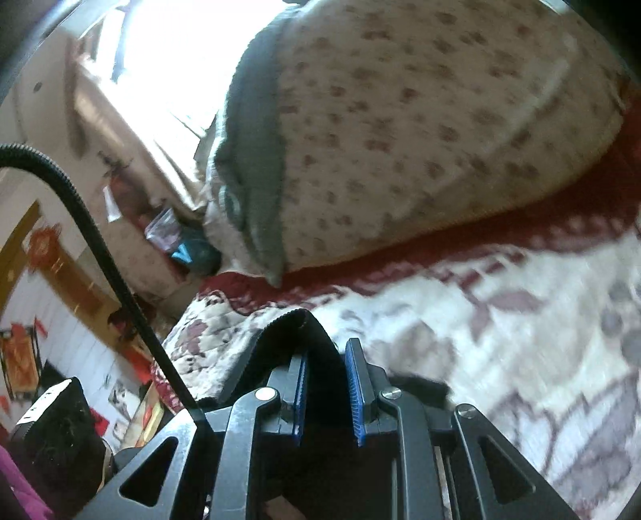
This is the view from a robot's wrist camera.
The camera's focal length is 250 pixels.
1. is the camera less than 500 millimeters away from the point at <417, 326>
yes
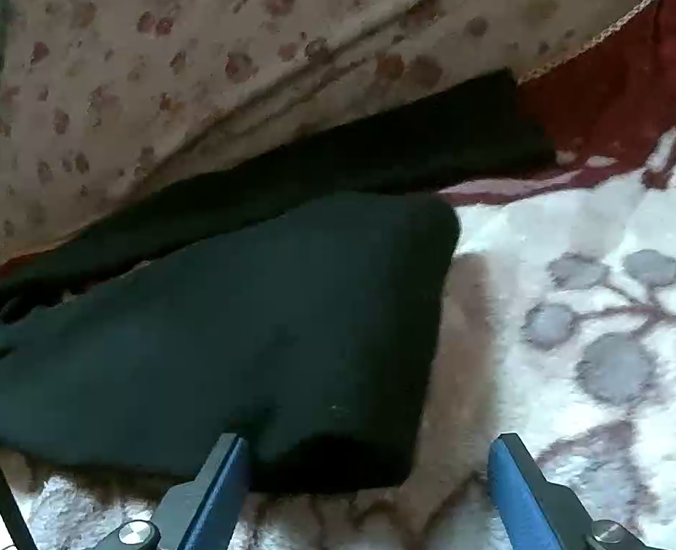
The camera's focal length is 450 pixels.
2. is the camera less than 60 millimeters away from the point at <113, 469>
no
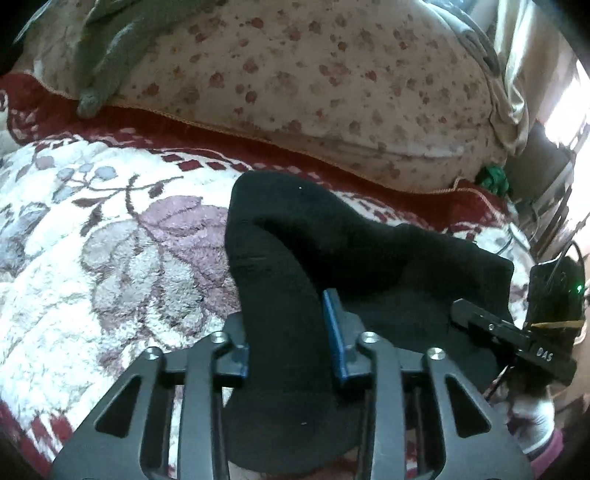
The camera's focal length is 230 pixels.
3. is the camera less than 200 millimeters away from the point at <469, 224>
no
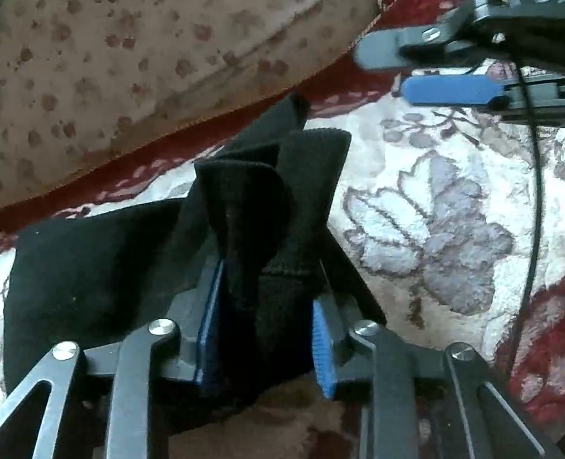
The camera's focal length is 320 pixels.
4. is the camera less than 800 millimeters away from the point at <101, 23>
yes
